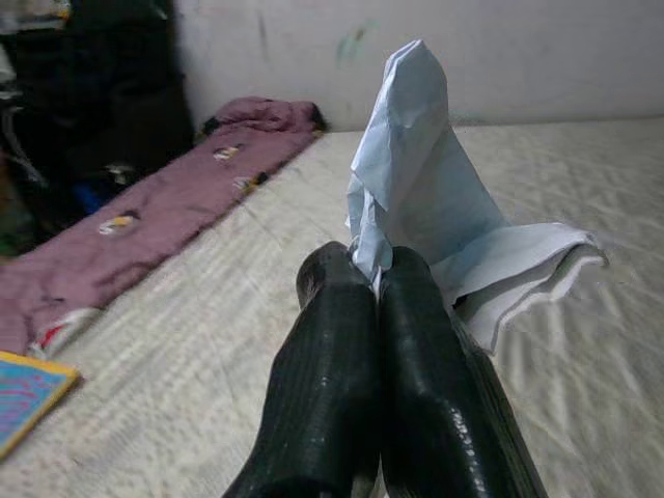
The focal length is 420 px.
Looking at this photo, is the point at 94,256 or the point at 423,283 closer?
the point at 423,283

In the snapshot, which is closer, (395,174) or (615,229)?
(395,174)

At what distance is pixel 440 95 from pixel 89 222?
1.198 meters

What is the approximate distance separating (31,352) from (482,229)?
2.522 ft

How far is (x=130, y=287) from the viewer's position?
82.0cm

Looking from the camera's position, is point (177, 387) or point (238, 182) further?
point (238, 182)

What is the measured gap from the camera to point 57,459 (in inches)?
20.21

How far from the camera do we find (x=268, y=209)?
1.026 metres

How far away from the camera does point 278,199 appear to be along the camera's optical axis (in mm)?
1065

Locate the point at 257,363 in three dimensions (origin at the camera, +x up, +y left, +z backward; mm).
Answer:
(-161, 99, -587)

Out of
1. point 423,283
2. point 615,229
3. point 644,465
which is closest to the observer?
point 423,283

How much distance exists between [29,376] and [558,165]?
1104mm

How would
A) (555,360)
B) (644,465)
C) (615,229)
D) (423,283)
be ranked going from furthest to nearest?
(615,229), (555,360), (644,465), (423,283)

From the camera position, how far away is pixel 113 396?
583 mm

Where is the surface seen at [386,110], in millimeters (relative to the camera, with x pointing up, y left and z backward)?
(30, -12, -91)

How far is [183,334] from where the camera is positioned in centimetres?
67.2

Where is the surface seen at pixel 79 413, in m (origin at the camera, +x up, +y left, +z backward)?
(-0.222, 0.336, -0.569)

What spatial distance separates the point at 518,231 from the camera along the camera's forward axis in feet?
0.381

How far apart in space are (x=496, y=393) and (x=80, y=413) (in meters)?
0.651

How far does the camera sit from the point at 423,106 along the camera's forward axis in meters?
0.096

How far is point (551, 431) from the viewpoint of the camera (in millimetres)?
441

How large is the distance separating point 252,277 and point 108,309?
270 millimetres

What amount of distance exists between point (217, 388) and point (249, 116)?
116.4 centimetres
